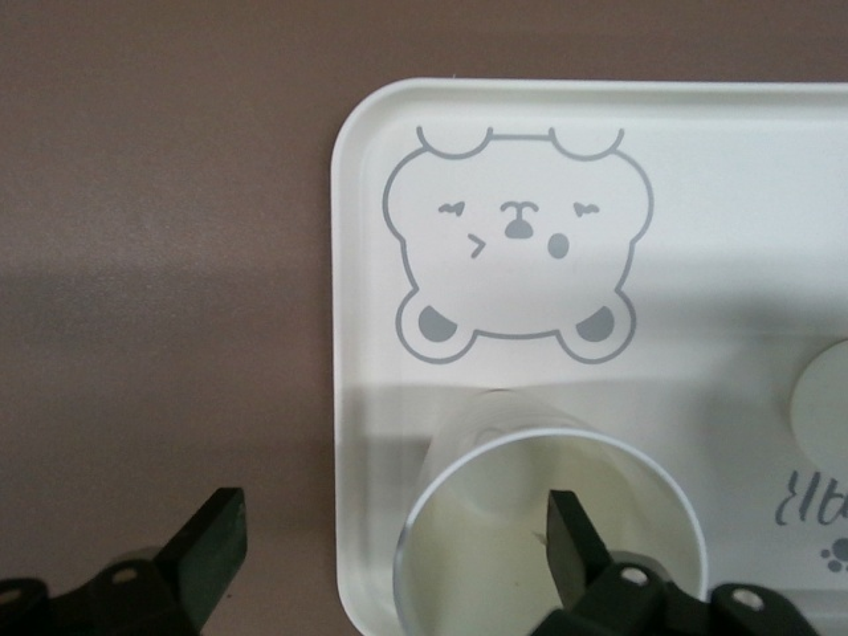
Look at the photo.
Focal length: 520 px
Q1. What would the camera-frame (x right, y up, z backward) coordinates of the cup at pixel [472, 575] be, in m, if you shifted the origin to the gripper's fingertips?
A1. [0.026, -0.027, -0.017]

